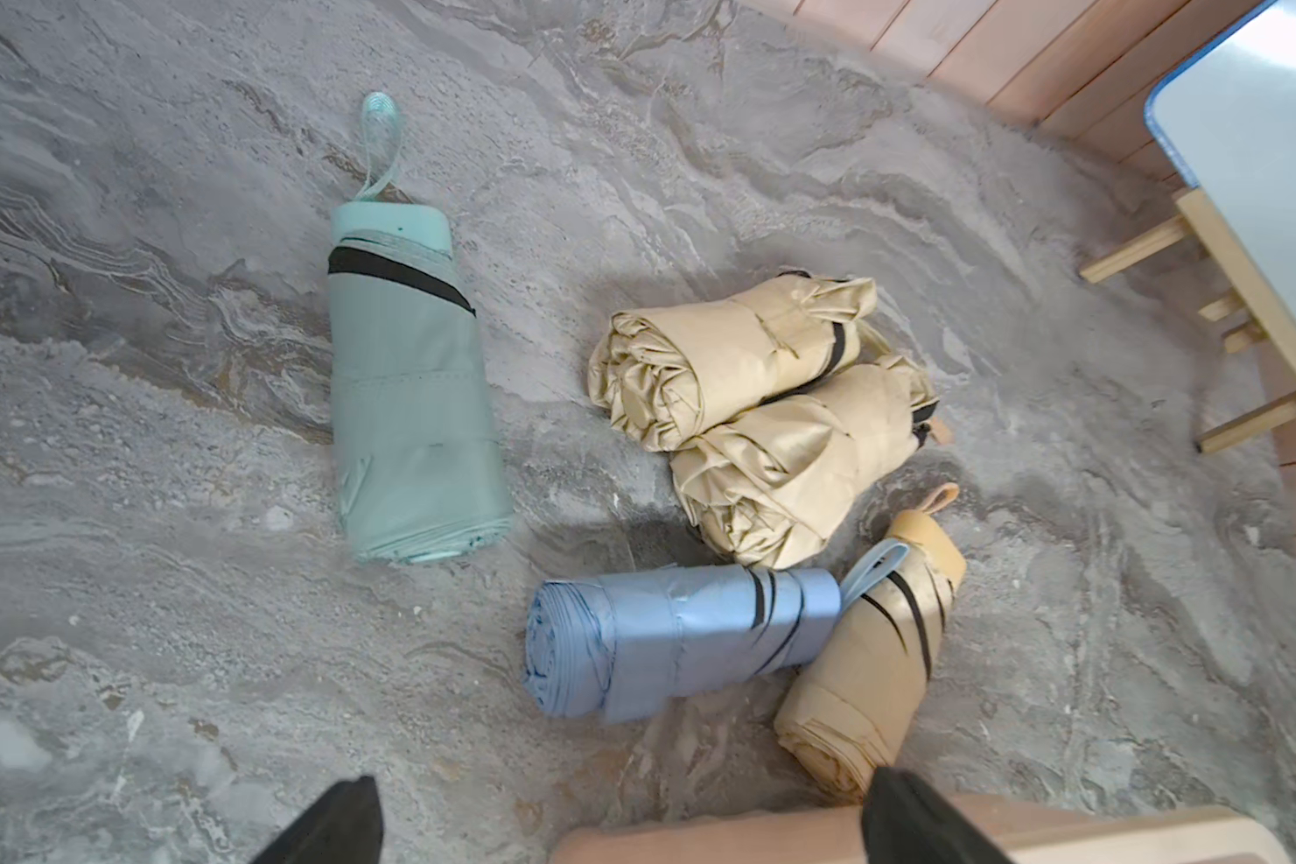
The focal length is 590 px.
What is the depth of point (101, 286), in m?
0.249
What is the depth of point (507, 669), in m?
0.276
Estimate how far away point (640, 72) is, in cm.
37.4
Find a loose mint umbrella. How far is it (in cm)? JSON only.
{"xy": [408, 401], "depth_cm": 24.7}
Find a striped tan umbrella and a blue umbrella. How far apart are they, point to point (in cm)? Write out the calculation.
Striped tan umbrella: pixel (866, 663), depth ≈ 29.4 cm
Blue umbrella: pixel (671, 640), depth ≈ 25.0 cm
Offset in the image plane ≈ 10.4 cm
Depth offset = 29.4 - 25.0 = 4.4 cm
Distance = √(offset in the image plane² + depth offset²) = √(10.4² + 4.4²) = 11.3 cm
